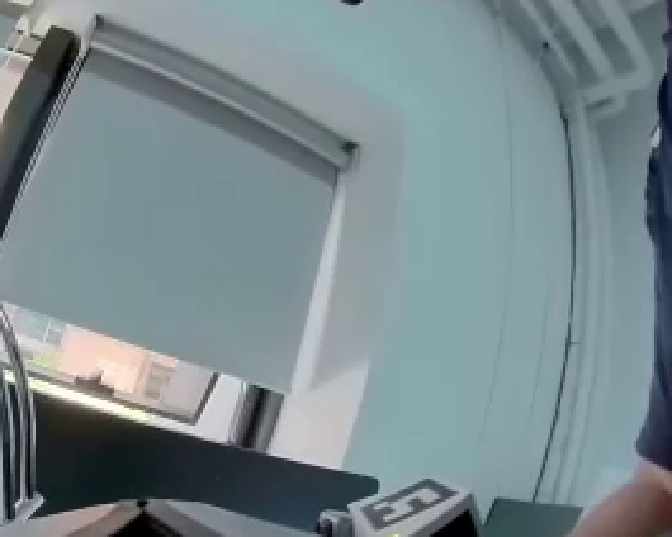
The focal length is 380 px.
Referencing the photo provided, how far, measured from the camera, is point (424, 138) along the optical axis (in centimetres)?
100.1

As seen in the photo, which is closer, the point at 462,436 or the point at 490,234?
the point at 462,436

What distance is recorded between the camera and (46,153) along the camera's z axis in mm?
595

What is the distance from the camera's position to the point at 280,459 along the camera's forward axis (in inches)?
20.92

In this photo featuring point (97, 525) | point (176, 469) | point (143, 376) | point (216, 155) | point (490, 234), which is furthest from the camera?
point (490, 234)

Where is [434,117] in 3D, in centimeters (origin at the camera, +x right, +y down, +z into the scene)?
(27.0, -38.3, 105.2)

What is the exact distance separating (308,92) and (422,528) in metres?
0.894

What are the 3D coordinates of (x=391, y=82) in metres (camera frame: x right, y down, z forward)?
(0.156, -0.444, 0.963)

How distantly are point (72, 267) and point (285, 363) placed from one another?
520 millimetres

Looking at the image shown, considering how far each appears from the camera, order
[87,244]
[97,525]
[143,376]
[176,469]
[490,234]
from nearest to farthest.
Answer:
[97,525]
[176,469]
[87,244]
[143,376]
[490,234]

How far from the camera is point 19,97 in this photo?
24.10 inches

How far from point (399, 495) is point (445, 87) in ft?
3.668

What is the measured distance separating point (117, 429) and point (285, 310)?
53.1 cm

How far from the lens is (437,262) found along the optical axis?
95.0cm

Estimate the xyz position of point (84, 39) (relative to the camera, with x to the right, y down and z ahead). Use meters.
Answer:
(-0.489, -0.540, 0.668)

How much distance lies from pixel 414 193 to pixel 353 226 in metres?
0.156

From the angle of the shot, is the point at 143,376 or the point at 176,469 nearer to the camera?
the point at 176,469

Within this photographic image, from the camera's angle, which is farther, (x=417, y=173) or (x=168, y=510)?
(x=417, y=173)

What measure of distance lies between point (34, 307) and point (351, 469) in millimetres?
684

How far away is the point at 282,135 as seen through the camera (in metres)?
0.964

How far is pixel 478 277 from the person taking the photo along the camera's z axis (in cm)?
106.5

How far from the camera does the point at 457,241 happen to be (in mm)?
1020

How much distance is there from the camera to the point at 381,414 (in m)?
0.777
